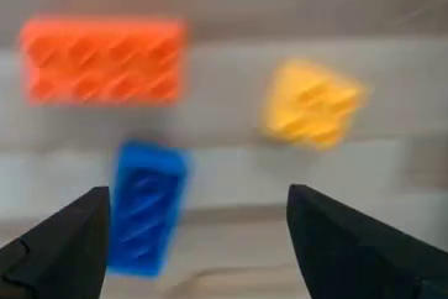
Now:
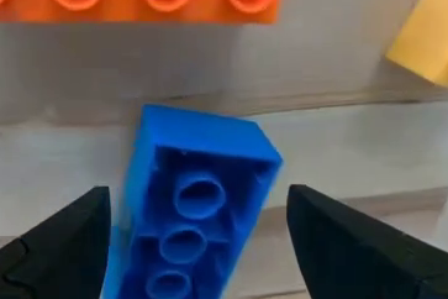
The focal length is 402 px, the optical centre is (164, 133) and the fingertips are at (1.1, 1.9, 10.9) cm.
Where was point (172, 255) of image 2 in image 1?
[133, 228]
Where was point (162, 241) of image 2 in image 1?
[127, 220]
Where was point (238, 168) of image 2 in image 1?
[163, 176]
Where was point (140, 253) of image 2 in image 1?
[118, 227]
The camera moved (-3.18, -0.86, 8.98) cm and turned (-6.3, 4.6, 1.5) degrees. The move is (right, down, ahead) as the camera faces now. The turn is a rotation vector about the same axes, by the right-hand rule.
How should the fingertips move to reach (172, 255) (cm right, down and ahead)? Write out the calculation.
Match in image 1: (133, 228)
Lens distortion: small
Corrected for the turn = (133, 228) rotated by (6.3, -4.6, -1.5) degrees = (103, 184)
Disparity in y = 184 - 255 = -71 px
Pixels from centre = 184 - 133 = 51 px
Depth = (focal length * move down - pixels from centre * move ahead) / disparity = (402 * (-0.86) - 51 * 8.98) / (-71) = (-345.72 - 457.98) / (-71) = -803.7 / (-71) = 11.3 cm
Right of the camera = (x - centre x) * depth / focal length = (172 - 164) * 11.3 / 402 = 0.2 cm
Down from the camera = (y - centre y) * depth / focal length = (255 - 133) * 11.3 / 402 = 3.4 cm
Offset = (right, down, depth) - fingertips = (0.2, 3.4, 11.3) - (1.1, 1.9, 10.9) = (-0.9, 1.5, 0.4) cm
If I closed now, would that point be between the fingertips? maybe
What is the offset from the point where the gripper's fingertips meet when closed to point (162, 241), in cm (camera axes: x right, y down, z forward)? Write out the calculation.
Match in image 1: (127, 220)
Lens distortion: small
Corrected for the turn = (127, 220) rotated by (6.3, -4.6, -1.5) degrees = (97, 177)
Disparity in x = 97 - 162 = -65 px
Pixels from centre = 97 - 164 = -67 px
Depth = (focal length * move right - pixels from centre * move ahead) / disparity = (402 * (-3.18) - (-67) * 8.98) / (-65) = (-1278.36 - (-601.66)) / (-65) = -676.7 / (-65) = 10.4 cm
Right of the camera = (x - centre x) * depth / focal length = (162 - 164) * 10.4 / 402 = -0.1 cm
Down from the camera = (y - centre y) * depth / focal length = (241 - 133) * 10.4 / 402 = 2.8 cm
Offset = (right, down, depth) - fingertips = (-0.1, 2.8, 10.4) - (1.1, 1.9, 10.9) = (-1.2, 0.9, -0.5) cm
If I closed now, would that point be between the fingertips? yes
